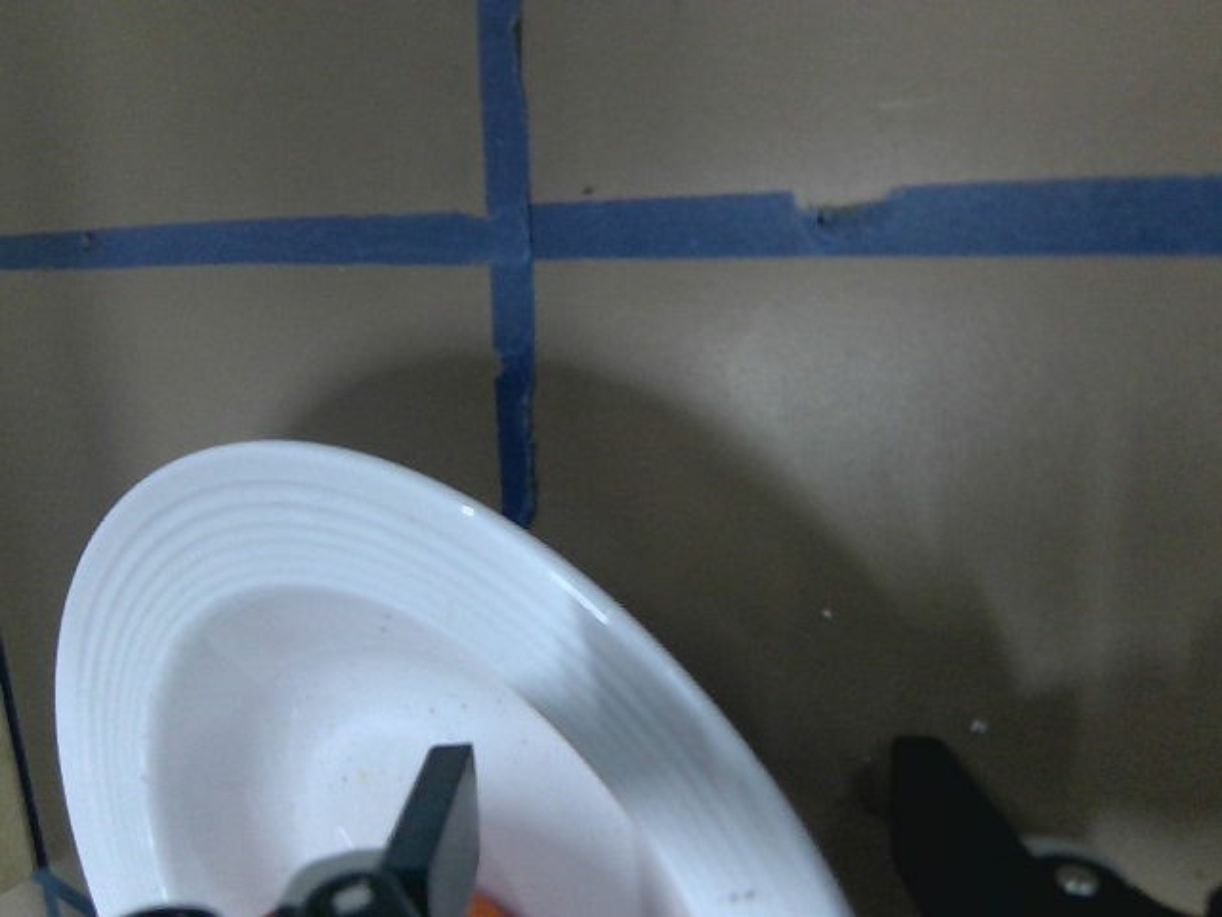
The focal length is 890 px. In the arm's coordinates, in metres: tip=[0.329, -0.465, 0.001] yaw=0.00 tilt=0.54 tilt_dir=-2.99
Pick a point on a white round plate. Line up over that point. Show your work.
White round plate: pixel (294, 616)
Where the gripper would land: (700, 757)
Gap right in the image ≈ -0.080 m
Gap up in the image ≈ 0.022 m
Image right, in the arm's axes = (cos(yaw), sin(yaw)) = (cos(0.00), sin(0.00)) = (1.000, 0.000)
Image up, in the arm's axes = (-sin(yaw), cos(yaw)) = (0.000, 1.000)
Move = gap right × image right + gap up × image up = -0.080 × (1.000, 0.000) + 0.022 × (0.000, 1.000) = (-0.080, 0.022) m
Goal = tip + move = (0.329, -0.465) + (-0.080, 0.022) = (0.249, -0.443) m
Length of the move = √((-0.080)² + 0.022²) = 0.083 m
Lined up before the move (within 0.02 m)? 0.083 ≥ 0.02, so no
